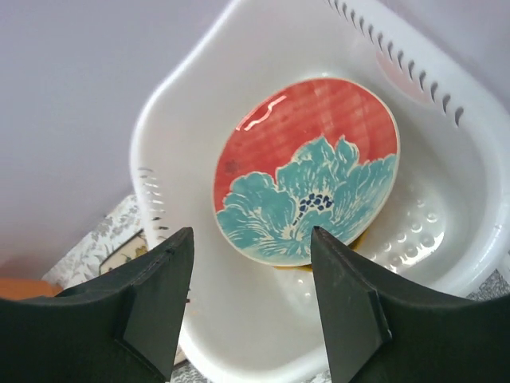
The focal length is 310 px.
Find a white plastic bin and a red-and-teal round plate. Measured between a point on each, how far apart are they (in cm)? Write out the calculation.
White plastic bin: at (446, 183), depth: about 30.1 cm
Red-and-teal round plate: at (307, 183), depth: about 33.4 cm
Difference across the image: about 13.1 cm
Depth difference = 33.4 - 30.1 = 3.3 cm
Straight-line distance = sqrt(difference across the image^2 + depth difference^2) = sqrt(13.1^2 + 3.3^2) = 13.5 cm
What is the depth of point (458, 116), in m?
0.188
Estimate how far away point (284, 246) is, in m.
0.315
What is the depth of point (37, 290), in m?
0.654
